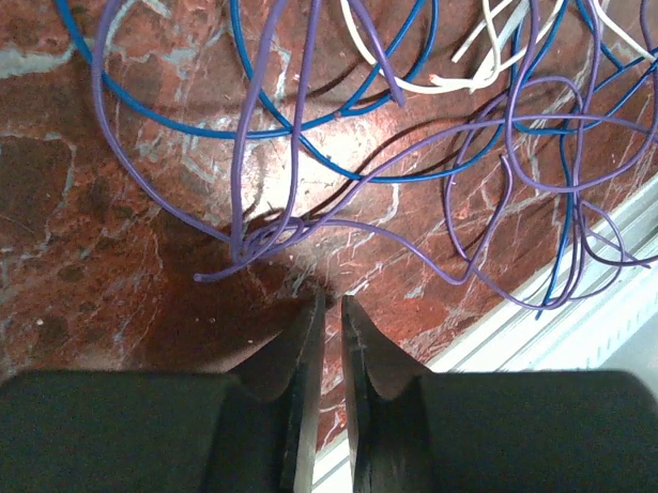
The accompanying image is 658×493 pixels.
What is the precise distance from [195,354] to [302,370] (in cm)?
6.4

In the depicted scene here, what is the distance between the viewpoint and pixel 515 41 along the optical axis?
0.149 meters

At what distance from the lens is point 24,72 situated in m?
0.088

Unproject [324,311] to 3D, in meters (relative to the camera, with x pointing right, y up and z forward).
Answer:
(-0.001, -0.024, 0.152)

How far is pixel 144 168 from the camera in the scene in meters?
0.106

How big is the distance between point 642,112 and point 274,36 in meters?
0.202

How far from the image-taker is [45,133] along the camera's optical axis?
93 millimetres

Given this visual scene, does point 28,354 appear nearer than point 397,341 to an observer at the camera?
Yes

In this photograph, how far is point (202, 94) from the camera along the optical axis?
107mm

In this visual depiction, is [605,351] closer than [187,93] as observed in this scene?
No

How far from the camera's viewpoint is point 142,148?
0.104 metres

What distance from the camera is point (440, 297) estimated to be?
0.606 feet

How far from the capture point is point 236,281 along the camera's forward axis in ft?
0.430

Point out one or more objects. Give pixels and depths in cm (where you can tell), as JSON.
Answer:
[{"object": "white strand", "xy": [461, 81]}, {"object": "metal rail", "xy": [593, 275], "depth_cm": 24.7}]

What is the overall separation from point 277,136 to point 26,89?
5.7 cm

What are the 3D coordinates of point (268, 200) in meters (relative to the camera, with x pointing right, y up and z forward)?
(-0.018, 0.014, 0.126)

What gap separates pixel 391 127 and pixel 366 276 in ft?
0.179

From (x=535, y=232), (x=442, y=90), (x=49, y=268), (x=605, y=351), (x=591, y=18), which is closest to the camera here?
(x=49, y=268)
